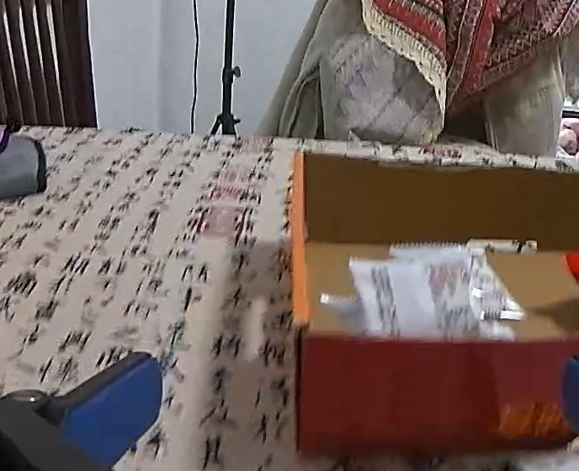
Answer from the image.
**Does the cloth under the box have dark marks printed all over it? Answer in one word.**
Yes

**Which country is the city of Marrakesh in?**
Marrakesh is in Morocco.

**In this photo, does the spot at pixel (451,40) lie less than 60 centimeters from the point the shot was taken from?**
No.

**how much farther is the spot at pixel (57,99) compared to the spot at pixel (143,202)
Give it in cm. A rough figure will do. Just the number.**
53

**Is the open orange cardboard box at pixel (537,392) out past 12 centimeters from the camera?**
Yes.

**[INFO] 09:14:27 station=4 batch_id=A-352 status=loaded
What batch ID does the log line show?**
A-352

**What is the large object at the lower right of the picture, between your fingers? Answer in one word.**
Box

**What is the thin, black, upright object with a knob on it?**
It looks like the pole of a black stand or tripod.

